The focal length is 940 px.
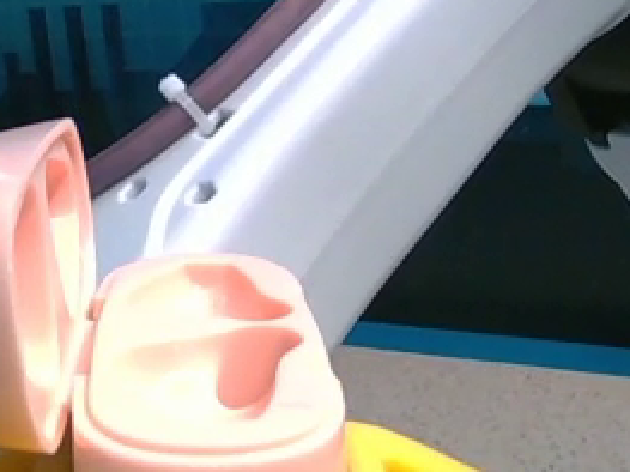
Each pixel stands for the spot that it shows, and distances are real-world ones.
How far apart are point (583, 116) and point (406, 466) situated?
0.862 feet

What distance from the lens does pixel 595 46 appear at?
292 mm

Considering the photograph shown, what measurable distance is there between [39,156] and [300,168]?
0.387 feet

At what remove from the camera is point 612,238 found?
0.798m

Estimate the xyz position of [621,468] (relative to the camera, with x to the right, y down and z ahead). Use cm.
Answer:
(19.6, 14.9, 65.1)

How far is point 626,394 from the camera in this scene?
737mm

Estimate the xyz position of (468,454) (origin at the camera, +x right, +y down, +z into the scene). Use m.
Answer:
(0.102, 0.147, 0.674)

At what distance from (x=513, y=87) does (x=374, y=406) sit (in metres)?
0.536

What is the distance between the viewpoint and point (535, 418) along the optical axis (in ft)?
2.341

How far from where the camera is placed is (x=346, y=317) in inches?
8.13

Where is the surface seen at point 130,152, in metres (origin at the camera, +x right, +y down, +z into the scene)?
(-0.040, -0.018, 0.200)

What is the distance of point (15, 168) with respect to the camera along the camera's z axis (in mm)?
69

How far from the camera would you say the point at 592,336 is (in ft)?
2.730

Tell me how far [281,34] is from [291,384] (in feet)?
0.484

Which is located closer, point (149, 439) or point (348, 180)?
point (149, 439)

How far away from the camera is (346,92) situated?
195 millimetres

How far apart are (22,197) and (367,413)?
67.9 centimetres

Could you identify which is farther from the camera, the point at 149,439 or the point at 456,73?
the point at 456,73

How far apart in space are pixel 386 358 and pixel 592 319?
176 mm

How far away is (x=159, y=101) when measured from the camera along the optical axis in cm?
89.1
